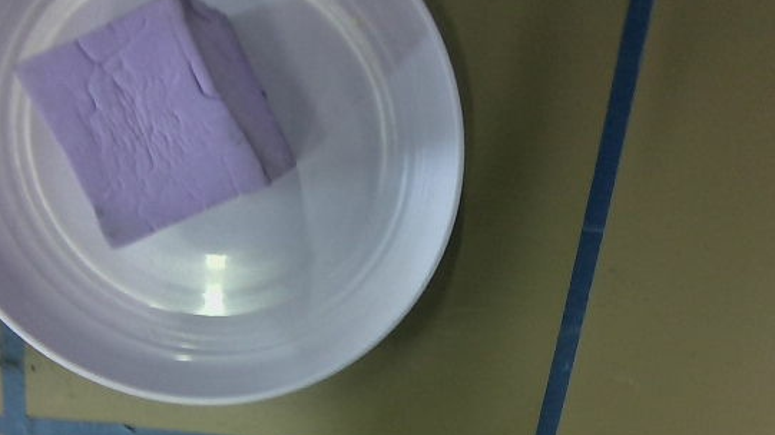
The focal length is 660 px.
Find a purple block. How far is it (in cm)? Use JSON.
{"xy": [152, 115], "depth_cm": 20.1}
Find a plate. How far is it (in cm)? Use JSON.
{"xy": [288, 336], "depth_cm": 28.0}
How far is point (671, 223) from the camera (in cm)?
28.5
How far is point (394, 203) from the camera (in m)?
0.27
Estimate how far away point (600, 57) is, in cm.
26.4
